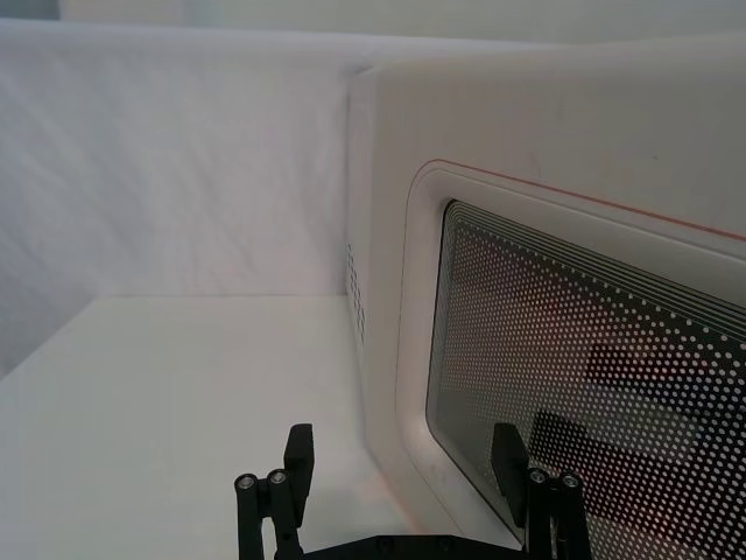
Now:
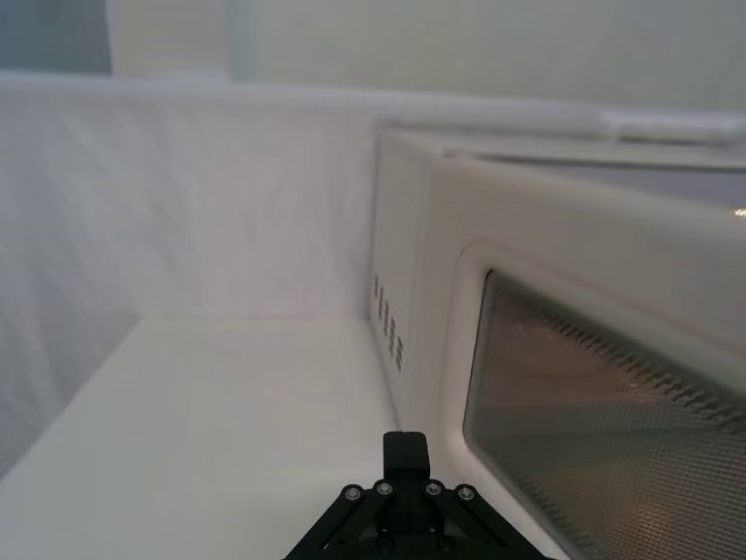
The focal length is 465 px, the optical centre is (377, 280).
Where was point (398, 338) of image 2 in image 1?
[361, 308]
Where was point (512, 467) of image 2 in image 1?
[481, 461]
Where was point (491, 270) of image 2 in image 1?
[451, 199]
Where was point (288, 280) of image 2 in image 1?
[256, 254]
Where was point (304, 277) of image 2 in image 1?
[274, 249]
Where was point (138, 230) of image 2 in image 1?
[84, 198]
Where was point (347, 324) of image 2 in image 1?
[323, 302]
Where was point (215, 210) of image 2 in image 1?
[169, 174]
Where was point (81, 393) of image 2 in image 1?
[3, 378]
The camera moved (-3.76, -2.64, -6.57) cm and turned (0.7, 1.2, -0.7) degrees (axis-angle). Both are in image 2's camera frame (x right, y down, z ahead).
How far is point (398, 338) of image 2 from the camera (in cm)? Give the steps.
Same point in image 1: (361, 308)
Lens distortion: small
With the camera's turn undone = (361, 308) rotated by (-0.7, -1.2, 0.7) degrees = (351, 313)
Shift in x = 351 - 398 = -47 px
Pixels from centre = 351 - 377 = -26 px
Depth = (focal length * move right - pixels from centre * move ahead) / shift = (465 * (-3.76) - (-26) * (-6.57)) / (-47) = (-1748.4 - 170.82) / (-47) = -1919.22 / (-47) = 40.8 cm
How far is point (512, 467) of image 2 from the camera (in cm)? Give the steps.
Same point in image 1: (481, 461)
Lens distortion: small
With the camera's turn undone = (481, 461) rotated by (-0.7, -1.2, 0.7) degrees = (469, 468)
Shift in x = 469 - 512 = -43 px
Pixels from centre = 469 - 377 = 92 px
Depth = (focal length * move right - pixels from centre * move ahead) / shift = (465 * (-3.76) - 92 * (-6.57)) / (-43) = (-1748.4 - (-604.44)) / (-43) = -1143.96 / (-43) = 26.6 cm
